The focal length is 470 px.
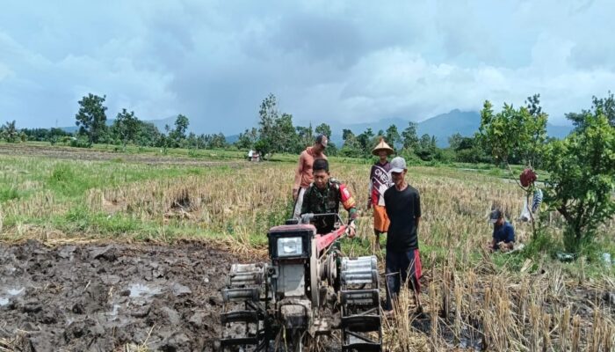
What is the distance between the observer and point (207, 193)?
12539mm

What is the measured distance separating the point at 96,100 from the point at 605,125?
71.5 metres

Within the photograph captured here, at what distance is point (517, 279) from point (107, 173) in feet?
54.3

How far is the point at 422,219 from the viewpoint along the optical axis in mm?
10688

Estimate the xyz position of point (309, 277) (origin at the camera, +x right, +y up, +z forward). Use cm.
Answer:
(2, -72, 335)

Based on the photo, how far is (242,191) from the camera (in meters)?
13.1

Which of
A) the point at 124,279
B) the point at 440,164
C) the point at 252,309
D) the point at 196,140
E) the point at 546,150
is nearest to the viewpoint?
the point at 252,309

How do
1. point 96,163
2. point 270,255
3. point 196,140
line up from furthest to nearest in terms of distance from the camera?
point 196,140 → point 96,163 → point 270,255

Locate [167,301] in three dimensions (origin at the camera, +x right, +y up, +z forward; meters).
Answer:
(-1.49, -1.33, 5.00)

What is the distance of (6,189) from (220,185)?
5.45 m

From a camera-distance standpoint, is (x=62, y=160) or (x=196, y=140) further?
(x=196, y=140)

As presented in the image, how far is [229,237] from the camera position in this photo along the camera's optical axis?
7.92m

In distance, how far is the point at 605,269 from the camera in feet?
21.0

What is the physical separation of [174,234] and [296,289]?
5455 millimetres

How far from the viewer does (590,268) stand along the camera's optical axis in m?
6.45

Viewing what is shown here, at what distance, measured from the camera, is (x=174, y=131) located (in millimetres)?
77375

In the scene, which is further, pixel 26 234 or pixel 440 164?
pixel 440 164

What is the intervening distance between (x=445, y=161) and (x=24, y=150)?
39270 mm

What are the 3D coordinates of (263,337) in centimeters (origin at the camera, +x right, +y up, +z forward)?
(-35, -127, 370)

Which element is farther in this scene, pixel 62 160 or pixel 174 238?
pixel 62 160

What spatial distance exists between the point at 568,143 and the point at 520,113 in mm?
890

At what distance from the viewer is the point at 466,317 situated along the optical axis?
4707 millimetres

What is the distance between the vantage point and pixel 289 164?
3397cm
